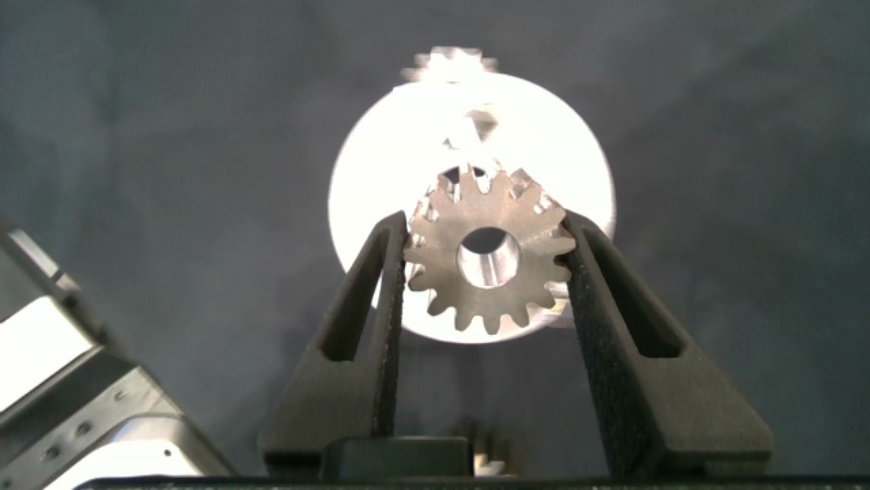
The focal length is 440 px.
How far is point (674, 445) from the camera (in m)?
0.062
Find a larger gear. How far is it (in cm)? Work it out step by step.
Pixel: (487, 281)
Opposite edges: (480, 316), (500, 168)
Size in pixels = √((500 − 480)² + (316 − 168)²) = 149 px
Actual size ≈ 3.7 cm
Depth = focal length × actual size ÷ size in pixels = 440 × 3.7 ÷ 149 = 10.9 cm
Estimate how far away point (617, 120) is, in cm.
20.6
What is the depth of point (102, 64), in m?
0.240
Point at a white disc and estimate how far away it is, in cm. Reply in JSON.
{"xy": [394, 157], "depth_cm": 21.8}
